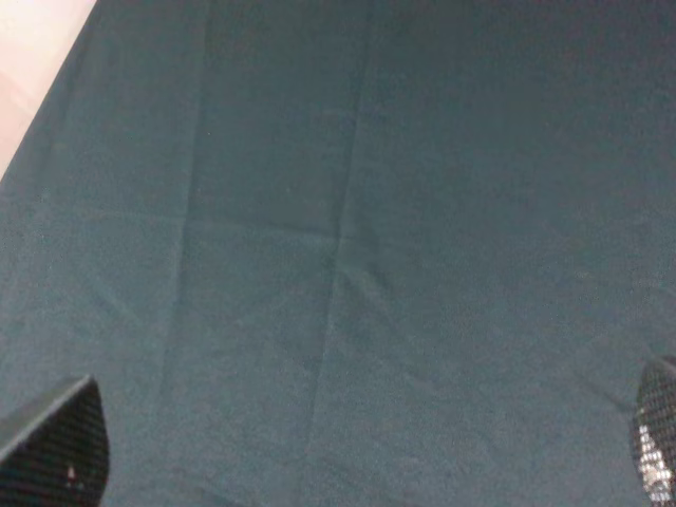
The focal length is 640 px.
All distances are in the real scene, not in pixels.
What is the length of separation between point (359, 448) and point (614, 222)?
0.770 ft

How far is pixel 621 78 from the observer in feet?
1.695

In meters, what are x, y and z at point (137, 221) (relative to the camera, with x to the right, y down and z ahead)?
(-0.131, -0.019, 0.425)

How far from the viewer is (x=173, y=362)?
14.71 inches

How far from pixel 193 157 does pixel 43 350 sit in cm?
16.2

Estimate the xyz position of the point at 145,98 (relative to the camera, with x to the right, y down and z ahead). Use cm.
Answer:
(-14.3, -11.3, 48.3)

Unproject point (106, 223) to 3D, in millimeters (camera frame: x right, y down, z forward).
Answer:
(-151, -18, 423)

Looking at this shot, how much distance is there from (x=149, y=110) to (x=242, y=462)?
26.9 centimetres

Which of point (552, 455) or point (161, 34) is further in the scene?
point (161, 34)

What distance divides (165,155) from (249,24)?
0.496 feet

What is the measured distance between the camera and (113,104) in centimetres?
47.9

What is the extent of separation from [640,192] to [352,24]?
10.35 inches

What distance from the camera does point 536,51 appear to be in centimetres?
53.1

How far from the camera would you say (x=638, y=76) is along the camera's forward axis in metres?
0.519

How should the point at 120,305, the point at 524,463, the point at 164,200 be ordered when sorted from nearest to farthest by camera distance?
the point at 524,463
the point at 120,305
the point at 164,200

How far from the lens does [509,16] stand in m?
0.554

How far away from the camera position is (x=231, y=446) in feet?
1.147

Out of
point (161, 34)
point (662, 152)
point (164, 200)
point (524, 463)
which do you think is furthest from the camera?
point (161, 34)

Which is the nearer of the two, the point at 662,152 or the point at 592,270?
the point at 592,270

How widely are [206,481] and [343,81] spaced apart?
31.0 cm

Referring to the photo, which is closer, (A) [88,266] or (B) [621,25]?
(A) [88,266]

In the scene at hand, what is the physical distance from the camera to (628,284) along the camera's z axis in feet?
1.360

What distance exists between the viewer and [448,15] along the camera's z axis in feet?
1.808
